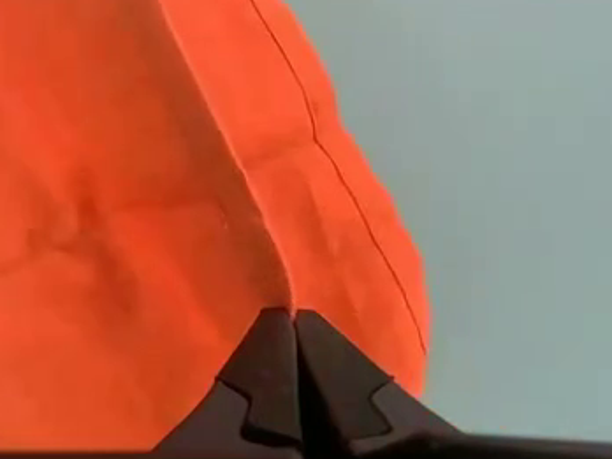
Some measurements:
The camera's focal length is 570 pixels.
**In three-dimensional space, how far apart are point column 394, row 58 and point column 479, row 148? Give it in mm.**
Roughly 56 millimeters.

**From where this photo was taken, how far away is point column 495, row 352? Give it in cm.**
Roughly 25.4 centimeters.

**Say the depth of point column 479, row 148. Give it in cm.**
Roughly 27.3 centimeters.

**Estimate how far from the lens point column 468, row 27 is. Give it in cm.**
Roughly 28.5 centimeters.

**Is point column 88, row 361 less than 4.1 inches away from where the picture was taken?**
No.

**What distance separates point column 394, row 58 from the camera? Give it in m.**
Roughly 0.266 meters.

